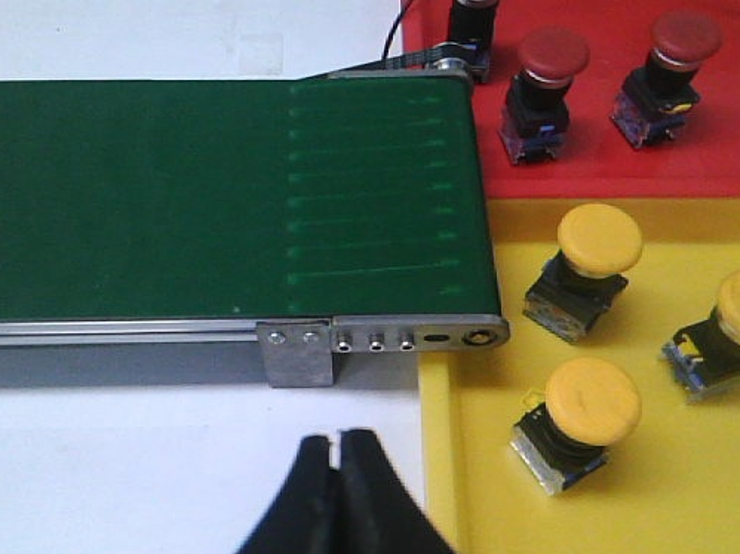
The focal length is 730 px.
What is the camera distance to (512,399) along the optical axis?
1.252 feet

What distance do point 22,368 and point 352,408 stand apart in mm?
177

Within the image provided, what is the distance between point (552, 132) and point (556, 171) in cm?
3.0

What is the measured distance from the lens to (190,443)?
14.38 inches

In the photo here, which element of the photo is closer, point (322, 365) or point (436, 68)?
point (322, 365)

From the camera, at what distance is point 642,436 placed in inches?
14.64

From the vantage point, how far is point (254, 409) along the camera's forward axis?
1.234 feet

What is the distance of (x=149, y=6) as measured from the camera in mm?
537

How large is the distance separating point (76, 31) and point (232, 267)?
29.1cm

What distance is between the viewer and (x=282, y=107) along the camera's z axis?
0.390m

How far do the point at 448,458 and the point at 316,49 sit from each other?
0.313 m

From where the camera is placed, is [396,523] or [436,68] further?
[436,68]

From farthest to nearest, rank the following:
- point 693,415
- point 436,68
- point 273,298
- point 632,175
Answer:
1. point 632,175
2. point 436,68
3. point 693,415
4. point 273,298

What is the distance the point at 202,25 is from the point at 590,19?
27.8cm

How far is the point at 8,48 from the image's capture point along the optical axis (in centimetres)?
51.2

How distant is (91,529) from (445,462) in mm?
171

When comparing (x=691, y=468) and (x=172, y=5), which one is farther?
(x=172, y=5)

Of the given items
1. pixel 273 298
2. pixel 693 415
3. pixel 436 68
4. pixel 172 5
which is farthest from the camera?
pixel 172 5

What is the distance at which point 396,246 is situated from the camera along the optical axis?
34.6cm

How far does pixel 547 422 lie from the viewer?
1.074 ft

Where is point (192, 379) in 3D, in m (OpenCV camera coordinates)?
(-0.095, 0.055, 0.383)

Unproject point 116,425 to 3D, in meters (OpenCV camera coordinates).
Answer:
(-0.130, 0.076, 0.369)

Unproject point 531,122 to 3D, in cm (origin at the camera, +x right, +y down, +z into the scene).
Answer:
(9.3, -8.9, 43.0)
